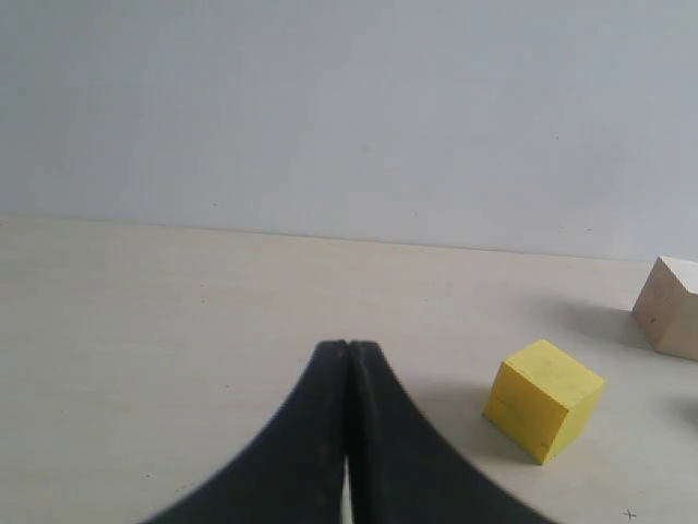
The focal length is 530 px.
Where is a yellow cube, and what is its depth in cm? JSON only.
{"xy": [543, 400], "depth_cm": 40.6}
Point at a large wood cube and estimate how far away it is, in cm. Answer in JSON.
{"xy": [671, 306], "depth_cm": 56.5}
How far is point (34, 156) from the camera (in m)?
0.591
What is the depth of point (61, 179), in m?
0.607
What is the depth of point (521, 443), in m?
0.430
